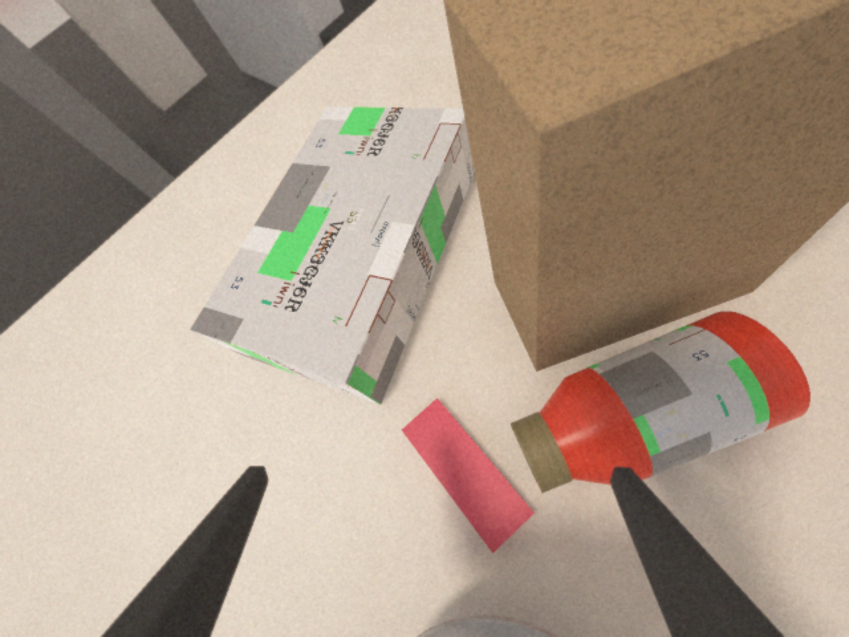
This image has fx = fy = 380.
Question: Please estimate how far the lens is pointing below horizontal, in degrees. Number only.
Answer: 61

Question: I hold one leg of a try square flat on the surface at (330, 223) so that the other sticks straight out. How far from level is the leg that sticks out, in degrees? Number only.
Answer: 90

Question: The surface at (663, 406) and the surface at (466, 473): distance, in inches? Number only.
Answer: 3.6

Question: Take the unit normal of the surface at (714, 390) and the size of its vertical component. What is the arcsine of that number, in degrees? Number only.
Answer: 76

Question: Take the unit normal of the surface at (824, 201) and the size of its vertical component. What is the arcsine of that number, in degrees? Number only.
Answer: 0

